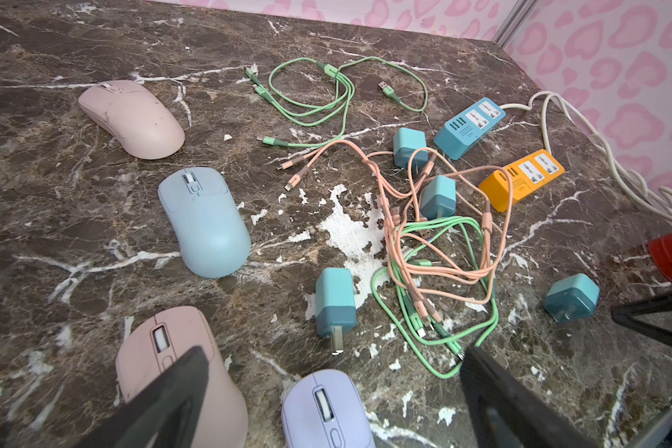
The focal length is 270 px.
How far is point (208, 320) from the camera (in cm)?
22.4
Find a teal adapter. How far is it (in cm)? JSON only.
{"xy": [336, 307], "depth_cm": 21.4}
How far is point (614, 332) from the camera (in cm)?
33.0
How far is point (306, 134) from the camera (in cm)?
36.4
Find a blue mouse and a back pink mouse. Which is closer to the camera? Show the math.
Blue mouse: at (193, 193), depth ≈ 23.8 cm
Back pink mouse: at (119, 104), depth ≈ 26.5 cm
Depths: 23.8 < 26.5
Answer: blue mouse
